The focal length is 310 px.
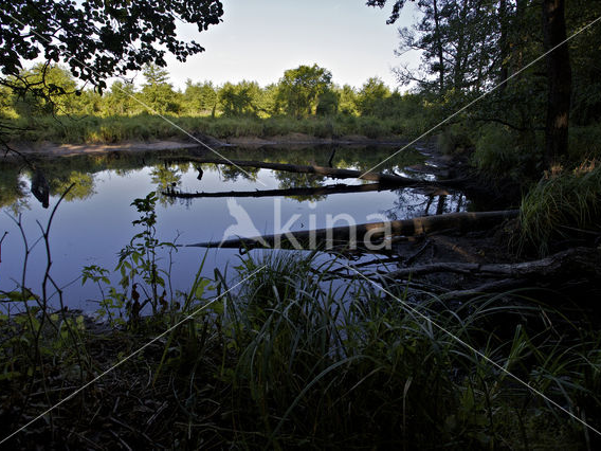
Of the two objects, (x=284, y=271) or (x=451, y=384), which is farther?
(x=284, y=271)

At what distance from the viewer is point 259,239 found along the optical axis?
4102 millimetres

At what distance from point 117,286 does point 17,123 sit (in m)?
16.0

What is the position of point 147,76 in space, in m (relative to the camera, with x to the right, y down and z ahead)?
(-12.92, -12.58, 26.73)

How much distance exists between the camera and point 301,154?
17.5 meters

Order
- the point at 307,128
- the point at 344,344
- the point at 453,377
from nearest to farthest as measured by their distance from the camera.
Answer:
1. the point at 344,344
2. the point at 453,377
3. the point at 307,128

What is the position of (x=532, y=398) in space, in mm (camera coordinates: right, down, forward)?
(1044, 777, 1383)

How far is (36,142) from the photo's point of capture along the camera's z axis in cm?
1493

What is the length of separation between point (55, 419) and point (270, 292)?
1242 mm

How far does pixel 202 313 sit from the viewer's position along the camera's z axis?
1.84 m

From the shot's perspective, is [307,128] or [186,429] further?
[307,128]

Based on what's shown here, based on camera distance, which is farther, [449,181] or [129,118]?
[129,118]

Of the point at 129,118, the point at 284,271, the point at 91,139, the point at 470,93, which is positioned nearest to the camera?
the point at 284,271

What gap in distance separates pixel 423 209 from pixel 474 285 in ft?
13.4

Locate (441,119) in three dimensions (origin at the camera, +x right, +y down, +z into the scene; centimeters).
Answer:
(321, -241, 703)

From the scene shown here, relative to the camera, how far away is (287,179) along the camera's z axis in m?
10.1

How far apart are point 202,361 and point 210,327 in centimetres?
25

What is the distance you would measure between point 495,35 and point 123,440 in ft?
30.6

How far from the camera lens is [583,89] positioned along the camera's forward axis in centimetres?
766

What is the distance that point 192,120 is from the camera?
77.5ft

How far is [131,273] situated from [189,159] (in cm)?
848

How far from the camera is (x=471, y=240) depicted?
4357 millimetres

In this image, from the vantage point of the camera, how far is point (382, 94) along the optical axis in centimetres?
4958
